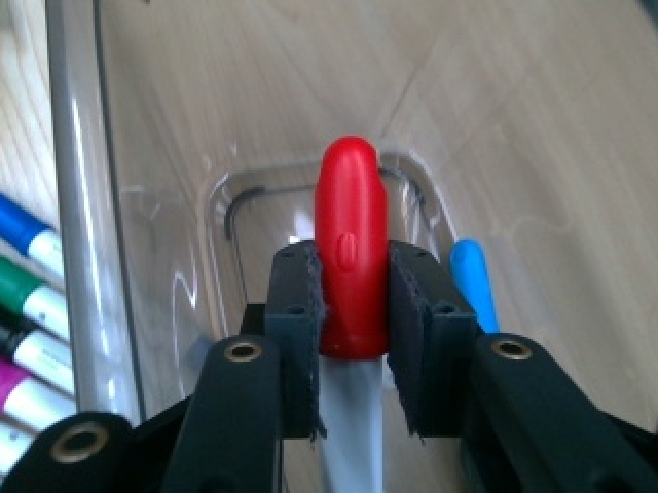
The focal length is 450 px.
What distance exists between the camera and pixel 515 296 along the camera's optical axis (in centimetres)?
23.2

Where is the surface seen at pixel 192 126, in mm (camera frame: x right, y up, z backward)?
(-71, 62, -228)

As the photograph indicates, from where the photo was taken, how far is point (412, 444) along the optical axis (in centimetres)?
19.8

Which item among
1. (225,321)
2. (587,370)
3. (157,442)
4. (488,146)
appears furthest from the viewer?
(488,146)

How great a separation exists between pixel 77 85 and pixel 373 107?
0.187 m

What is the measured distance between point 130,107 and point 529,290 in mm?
226

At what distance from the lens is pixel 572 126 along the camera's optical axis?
0.895ft

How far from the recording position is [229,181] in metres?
0.223

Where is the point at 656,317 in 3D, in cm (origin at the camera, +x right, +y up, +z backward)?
(17.5, -3.8, -24.4)

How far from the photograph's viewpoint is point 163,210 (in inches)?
8.37

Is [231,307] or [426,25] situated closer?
[231,307]

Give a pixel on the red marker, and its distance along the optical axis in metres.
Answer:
(350, 255), 0.100 metres

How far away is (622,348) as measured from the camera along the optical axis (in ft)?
0.769

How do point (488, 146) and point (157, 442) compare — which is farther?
point (488, 146)

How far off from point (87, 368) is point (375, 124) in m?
0.208

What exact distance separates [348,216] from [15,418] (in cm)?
15.8

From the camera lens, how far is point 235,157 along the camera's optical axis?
22.7cm

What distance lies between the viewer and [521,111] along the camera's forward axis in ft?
0.884
